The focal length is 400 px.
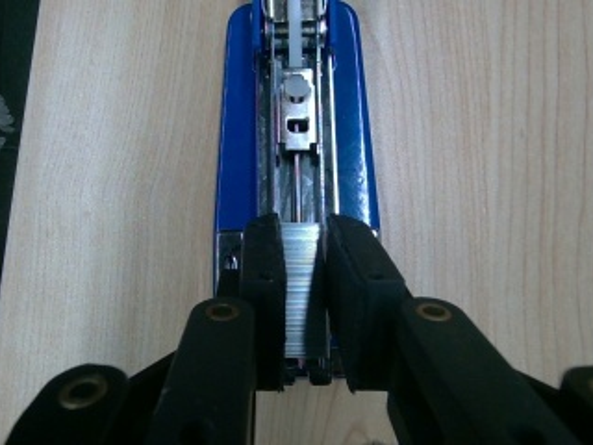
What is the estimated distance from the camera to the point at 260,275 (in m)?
0.076

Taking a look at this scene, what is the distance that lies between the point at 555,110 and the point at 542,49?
0.080 feet

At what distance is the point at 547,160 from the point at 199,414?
0.154 m

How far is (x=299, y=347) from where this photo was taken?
9.1cm

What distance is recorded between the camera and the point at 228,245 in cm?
13.2

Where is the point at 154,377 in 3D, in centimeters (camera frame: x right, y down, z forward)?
(-2.3, 2.5, 6.3)

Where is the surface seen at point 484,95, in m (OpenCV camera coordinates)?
(0.070, -0.048, 0.155)

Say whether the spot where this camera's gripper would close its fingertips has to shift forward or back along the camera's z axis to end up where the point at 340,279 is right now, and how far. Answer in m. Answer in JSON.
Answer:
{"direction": "back", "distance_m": 0.027}

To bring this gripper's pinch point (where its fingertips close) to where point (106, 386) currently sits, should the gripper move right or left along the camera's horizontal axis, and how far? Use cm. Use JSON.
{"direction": "left", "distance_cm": 2.8}

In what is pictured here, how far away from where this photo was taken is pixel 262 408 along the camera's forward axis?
0.460ft

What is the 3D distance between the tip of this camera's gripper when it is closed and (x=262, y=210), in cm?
1.9

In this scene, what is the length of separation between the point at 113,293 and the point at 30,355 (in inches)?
1.47

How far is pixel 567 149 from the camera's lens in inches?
6.06

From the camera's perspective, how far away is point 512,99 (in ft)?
0.510

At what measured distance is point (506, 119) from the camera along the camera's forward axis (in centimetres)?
15.5

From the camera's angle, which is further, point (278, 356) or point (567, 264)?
point (567, 264)

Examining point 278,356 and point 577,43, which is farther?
point 577,43

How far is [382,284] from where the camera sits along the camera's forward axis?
0.073 meters

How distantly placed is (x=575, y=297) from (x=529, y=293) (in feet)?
0.052

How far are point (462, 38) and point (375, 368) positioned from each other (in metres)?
0.136

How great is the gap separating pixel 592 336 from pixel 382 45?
128 mm

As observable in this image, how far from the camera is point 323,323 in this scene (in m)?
0.093

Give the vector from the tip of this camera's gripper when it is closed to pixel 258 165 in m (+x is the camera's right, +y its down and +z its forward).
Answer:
(-0.013, -0.024, 0.015)

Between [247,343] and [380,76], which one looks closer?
[247,343]

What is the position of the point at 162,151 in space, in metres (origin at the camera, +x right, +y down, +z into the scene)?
(-0.051, -0.027, 0.149)
